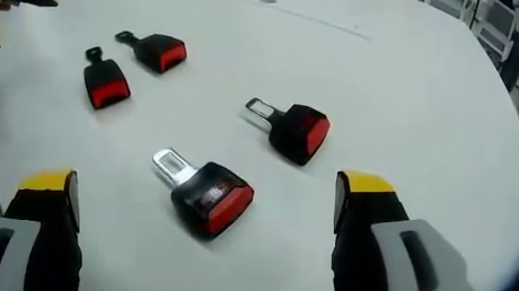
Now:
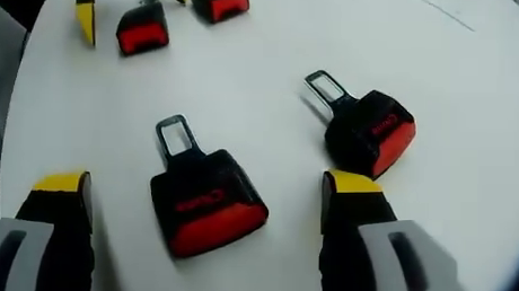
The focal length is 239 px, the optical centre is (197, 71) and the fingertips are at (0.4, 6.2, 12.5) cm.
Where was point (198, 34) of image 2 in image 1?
[151, 83]
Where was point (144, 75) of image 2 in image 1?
[119, 123]
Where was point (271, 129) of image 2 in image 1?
[229, 143]
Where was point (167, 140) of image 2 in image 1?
[160, 167]
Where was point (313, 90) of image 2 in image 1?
[252, 113]
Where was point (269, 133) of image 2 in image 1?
[229, 146]
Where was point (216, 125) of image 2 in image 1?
[191, 149]
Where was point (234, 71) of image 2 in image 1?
[190, 109]
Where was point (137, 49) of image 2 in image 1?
[105, 102]
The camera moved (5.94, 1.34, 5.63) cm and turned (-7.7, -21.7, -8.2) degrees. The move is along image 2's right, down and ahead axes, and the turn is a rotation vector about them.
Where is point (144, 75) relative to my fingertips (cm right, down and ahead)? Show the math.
Same point in image 1: (119, 123)
Lens distortion: too large to triangulate
Depth ≈ 22.6 cm
Right of the camera = (x - centre x) * depth / focal length = (144 - 197) * 22.6 / 239 = -5.0 cm
Down from the camera = (y - centre y) * depth / focal length = (75 - 71) * 22.6 / 239 = 0.4 cm
Offset = (right, down, depth) - fingertips = (-5.0, 0.4, 22.6) - (0.4, 6.2, 12.5) = (-5.4, -5.8, 10.1) cm
Would the fingertips close on that exact spot? no
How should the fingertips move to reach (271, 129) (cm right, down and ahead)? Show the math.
Same point in image 1: (229, 143)
Lens distortion: small
Corrected for the turn = (229, 143) rotated by (7.7, 21.7, 8.2) degrees = (318, 127)
Disparity in x = 318 - 271 = 47 px
Pixels from centre = 318 - 197 = 121 px
Depth = (focal length * move right - pixels from centre * move ahead) / disparity = (239 * 5.94 - 121 * 5.63) / 47 = (1419.66 - 681.23) / 47 = 738.43 / 47 = 15.7 cm
Right of the camera ≈ 5.2 cm
Down from the camera ≈ 4.0 cm
Offset = (right, down, depth) - fingertips = (5.2, 4.0, 15.7) - (0.4, 6.2, 12.5) = (4.8, -2.2, 3.2) cm
Would the fingertips close on that exact spot? no
